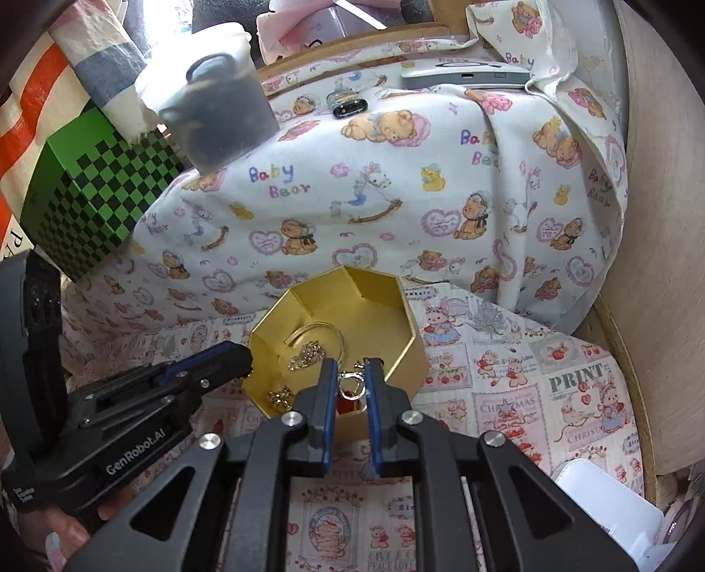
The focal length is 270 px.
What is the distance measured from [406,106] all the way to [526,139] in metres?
0.074

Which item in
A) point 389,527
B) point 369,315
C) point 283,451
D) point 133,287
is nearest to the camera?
point 283,451

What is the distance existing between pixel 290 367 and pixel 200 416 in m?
0.102

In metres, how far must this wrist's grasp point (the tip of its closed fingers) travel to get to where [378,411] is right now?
0.046

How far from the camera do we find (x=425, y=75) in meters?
0.130

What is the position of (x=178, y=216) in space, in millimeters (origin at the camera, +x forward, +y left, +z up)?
(177, 137, 64)

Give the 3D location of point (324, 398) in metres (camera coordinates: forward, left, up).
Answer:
(0.091, 0.009, -0.036)

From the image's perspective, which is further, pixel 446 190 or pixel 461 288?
pixel 461 288

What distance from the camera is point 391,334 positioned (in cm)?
19.2

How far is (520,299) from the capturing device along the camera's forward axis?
0.234 m

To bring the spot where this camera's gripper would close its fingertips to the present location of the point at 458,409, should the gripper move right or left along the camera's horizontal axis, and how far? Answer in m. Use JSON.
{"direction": "right", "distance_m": 0.068}

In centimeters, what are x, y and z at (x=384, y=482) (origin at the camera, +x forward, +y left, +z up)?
(13.2, -2.0, -11.0)

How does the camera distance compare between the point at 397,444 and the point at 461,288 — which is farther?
the point at 461,288

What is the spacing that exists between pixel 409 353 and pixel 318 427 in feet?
0.243

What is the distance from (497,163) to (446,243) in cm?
7.2

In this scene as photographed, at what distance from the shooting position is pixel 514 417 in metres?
0.143

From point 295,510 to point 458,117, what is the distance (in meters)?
0.259

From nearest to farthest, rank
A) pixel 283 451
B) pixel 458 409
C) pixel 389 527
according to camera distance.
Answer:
pixel 283 451 < pixel 389 527 < pixel 458 409

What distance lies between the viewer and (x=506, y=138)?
11.4 centimetres

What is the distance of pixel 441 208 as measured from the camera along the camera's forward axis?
16.4cm

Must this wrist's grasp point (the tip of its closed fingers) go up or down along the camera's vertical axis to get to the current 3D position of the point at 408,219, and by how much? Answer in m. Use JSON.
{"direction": "up", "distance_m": 0.088}

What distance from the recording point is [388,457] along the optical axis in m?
0.067

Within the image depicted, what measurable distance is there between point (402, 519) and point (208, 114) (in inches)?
11.14

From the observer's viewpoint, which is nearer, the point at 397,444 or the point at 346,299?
the point at 397,444

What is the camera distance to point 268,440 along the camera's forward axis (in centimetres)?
6.7

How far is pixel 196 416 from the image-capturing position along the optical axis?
0.201 meters

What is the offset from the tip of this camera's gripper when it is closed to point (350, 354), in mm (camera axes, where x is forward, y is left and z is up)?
(64, 1, -5)
